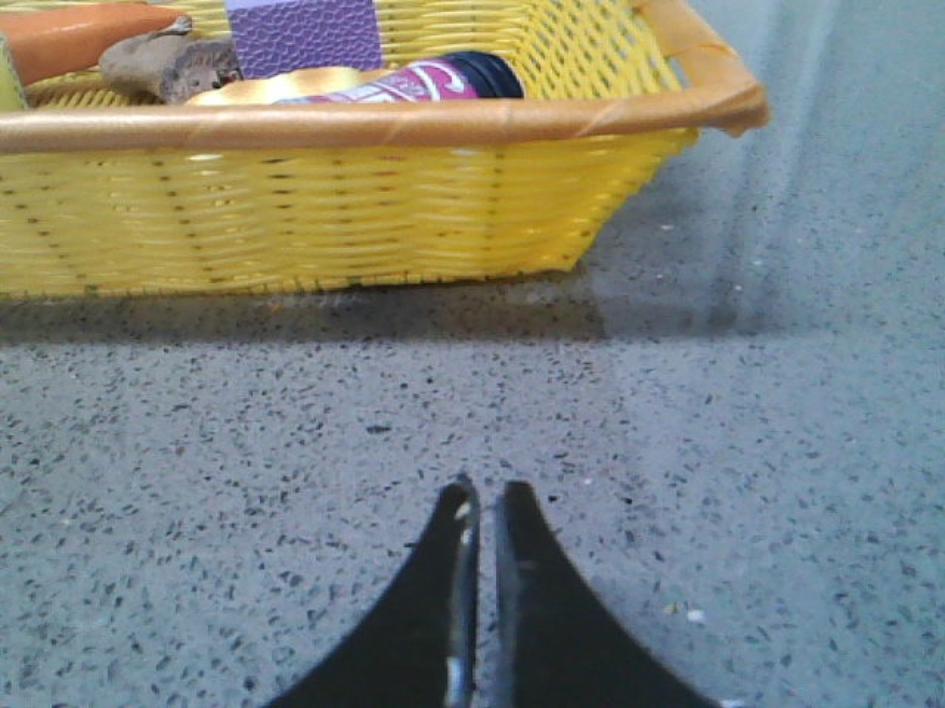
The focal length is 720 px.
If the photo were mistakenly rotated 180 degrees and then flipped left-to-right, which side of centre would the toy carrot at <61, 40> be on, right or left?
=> left
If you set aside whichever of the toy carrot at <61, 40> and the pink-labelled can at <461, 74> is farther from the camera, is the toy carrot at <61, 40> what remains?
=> no
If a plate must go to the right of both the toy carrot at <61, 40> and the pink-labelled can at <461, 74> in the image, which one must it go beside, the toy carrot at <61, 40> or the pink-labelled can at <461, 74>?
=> the pink-labelled can
